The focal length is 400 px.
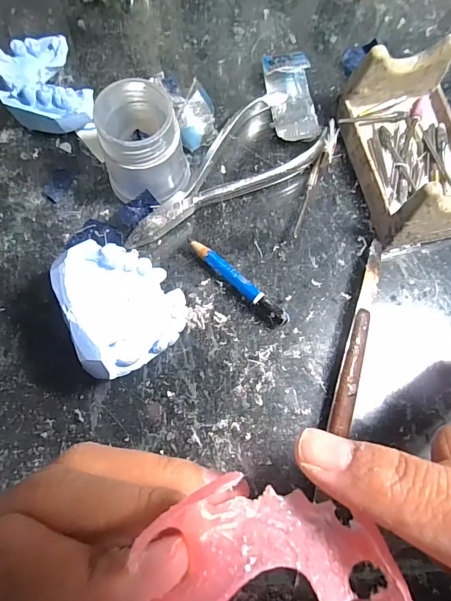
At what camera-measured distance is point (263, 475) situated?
0.19 m

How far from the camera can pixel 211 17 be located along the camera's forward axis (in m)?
0.26

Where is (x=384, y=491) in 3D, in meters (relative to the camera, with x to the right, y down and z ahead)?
(0.031, 0.037, 0.077)

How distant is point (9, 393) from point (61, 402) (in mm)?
27

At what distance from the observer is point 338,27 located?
0.27 meters

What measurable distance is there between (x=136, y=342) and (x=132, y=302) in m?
0.02

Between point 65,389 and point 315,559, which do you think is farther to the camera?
point 65,389

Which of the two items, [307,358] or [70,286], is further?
[307,358]

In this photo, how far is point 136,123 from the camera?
0.696ft

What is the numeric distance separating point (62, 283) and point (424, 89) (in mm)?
228

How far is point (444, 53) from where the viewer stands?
0.21 metres

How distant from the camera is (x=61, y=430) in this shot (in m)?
0.19

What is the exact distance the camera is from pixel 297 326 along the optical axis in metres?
0.21

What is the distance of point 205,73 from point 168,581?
0.26 meters

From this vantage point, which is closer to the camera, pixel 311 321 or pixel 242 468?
pixel 242 468

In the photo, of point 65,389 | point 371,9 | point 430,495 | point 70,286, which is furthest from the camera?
point 371,9

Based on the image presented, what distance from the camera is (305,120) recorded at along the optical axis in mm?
241

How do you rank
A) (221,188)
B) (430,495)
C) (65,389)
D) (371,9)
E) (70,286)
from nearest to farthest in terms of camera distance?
(430,495) → (70,286) → (65,389) → (221,188) → (371,9)

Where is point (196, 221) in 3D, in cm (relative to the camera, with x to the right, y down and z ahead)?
(-1.6, -4.4, 22.3)

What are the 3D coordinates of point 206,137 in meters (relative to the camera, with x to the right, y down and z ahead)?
(-0.011, -0.094, 0.232)

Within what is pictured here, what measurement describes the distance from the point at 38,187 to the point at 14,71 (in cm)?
6.2

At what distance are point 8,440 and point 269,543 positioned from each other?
15.9cm

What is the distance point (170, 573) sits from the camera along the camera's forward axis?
0.251 ft
